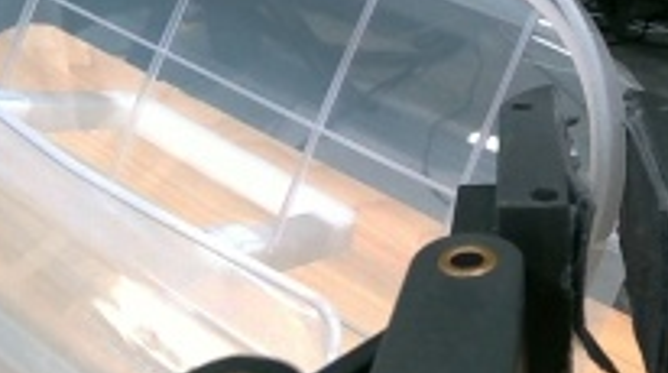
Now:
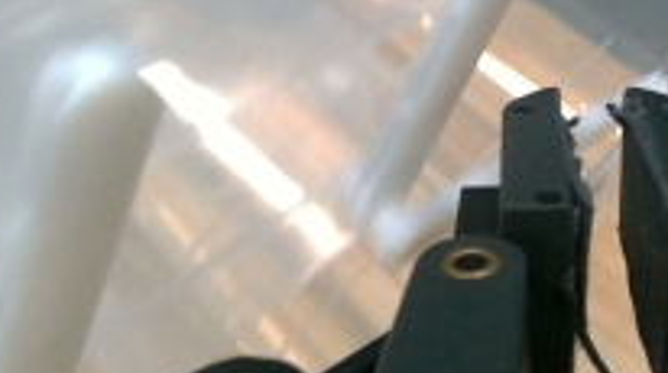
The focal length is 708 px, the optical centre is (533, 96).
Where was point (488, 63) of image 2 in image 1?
hidden
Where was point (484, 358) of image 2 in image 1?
on the gripper
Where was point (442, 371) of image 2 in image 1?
on the gripper
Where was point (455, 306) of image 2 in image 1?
on the gripper
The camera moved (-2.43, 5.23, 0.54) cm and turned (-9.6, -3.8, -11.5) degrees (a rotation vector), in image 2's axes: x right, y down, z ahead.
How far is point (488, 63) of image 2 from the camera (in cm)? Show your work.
In image 1: hidden, so can't triangulate
Estimated depth ≈ 34.6 cm
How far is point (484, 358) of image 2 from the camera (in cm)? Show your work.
In image 1: it moves with the camera, so can't triangulate
Estimated depth ≈ 5.8 cm
